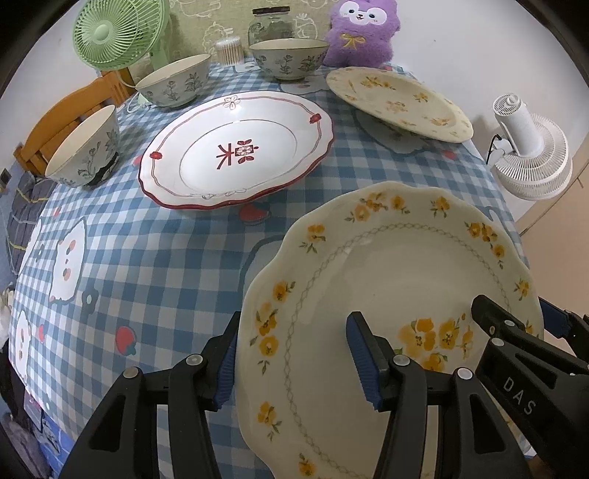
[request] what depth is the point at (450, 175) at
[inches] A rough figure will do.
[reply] Somewhere near 7 inches.
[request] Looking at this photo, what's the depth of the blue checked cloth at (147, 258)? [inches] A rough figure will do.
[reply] It's about 6 inches away.
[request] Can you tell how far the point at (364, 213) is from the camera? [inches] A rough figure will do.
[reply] 5 inches, roughly.
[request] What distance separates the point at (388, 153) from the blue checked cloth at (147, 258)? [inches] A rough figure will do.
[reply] That's roughly 9 inches.
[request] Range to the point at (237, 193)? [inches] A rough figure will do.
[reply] About 5 inches from the camera.
